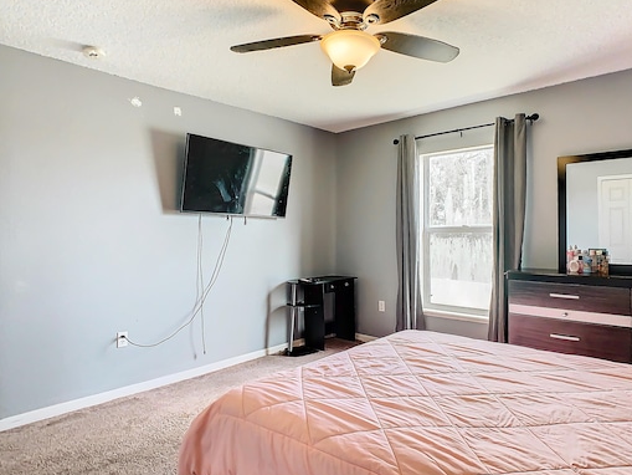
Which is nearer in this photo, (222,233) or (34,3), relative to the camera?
(34,3)

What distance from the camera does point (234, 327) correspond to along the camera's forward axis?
416 cm

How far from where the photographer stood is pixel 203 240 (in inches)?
154

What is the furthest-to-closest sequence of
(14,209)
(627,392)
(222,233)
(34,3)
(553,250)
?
(222,233) → (553,250) → (14,209) → (34,3) → (627,392)

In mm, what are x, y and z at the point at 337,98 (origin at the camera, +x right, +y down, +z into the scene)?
(199, -1262, 3887)

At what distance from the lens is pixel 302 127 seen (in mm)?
4827

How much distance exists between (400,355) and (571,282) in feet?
5.25

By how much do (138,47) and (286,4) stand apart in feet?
3.80

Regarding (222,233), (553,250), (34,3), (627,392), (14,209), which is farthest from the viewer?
(222,233)

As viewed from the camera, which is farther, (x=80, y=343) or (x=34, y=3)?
(x=80, y=343)

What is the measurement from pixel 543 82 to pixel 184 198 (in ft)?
10.2

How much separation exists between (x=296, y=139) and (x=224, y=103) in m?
0.95

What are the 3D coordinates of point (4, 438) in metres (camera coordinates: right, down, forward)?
(-1.91, 1.24, 2.69)

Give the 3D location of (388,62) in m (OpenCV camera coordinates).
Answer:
(0.53, -1.26, 3.06)

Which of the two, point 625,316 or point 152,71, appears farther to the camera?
point 152,71

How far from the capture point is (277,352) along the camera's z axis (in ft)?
14.8

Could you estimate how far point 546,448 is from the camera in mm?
1190

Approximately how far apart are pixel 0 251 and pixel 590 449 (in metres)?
3.32

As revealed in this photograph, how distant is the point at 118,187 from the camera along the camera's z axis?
11.2 ft

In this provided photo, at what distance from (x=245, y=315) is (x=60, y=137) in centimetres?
218

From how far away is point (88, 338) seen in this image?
3.23 meters

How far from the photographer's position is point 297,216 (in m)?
4.78

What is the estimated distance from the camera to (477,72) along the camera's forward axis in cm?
322
